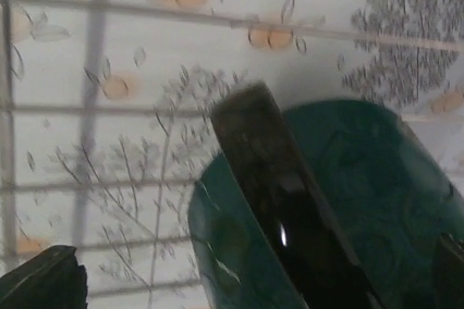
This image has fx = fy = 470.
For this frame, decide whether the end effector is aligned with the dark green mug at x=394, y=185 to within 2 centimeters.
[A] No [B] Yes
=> A
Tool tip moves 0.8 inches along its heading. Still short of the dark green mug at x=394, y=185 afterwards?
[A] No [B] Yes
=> B
